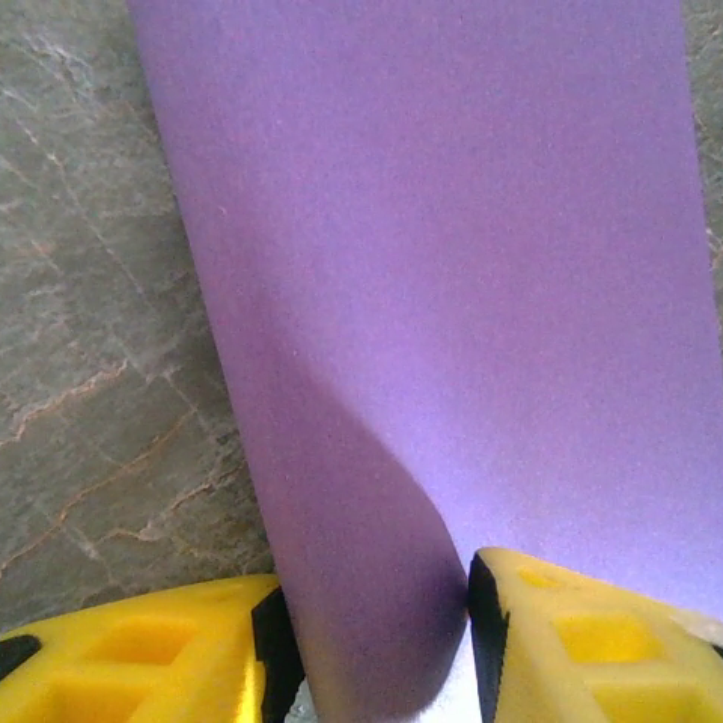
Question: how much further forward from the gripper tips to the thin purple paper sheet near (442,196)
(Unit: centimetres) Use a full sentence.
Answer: To be level with the thin purple paper sheet near (442,196), the gripper must still advance 2.2 cm.

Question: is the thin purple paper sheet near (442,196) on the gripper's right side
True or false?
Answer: True

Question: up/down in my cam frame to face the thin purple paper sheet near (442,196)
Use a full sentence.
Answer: In this camera frame, the fingers aim at the thin purple paper sheet near (442,196) once they move up.

